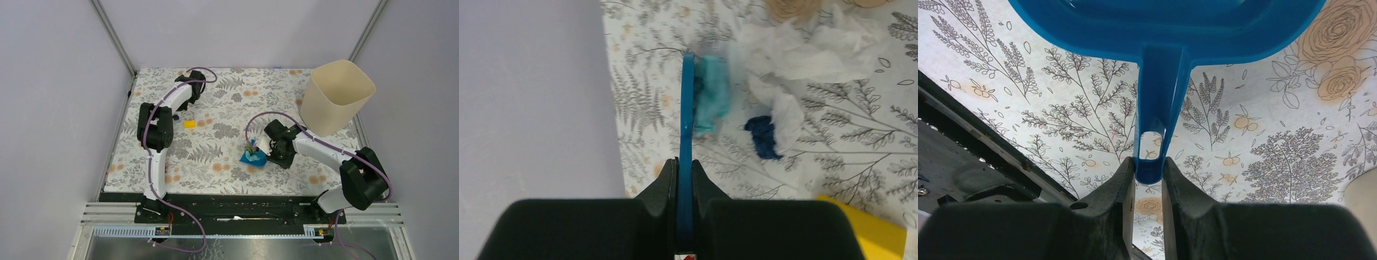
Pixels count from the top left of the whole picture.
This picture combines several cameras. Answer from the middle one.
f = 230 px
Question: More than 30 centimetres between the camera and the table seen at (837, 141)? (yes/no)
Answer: No.

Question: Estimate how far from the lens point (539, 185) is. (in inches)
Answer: 14.9 inches.

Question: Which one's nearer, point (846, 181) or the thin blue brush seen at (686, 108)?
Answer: The thin blue brush seen at (686, 108).

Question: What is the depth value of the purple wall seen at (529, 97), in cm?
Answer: 32.2 centimetres.

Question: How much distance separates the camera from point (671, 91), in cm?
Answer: 25.3 centimetres.

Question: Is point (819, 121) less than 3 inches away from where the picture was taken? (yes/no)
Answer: No.

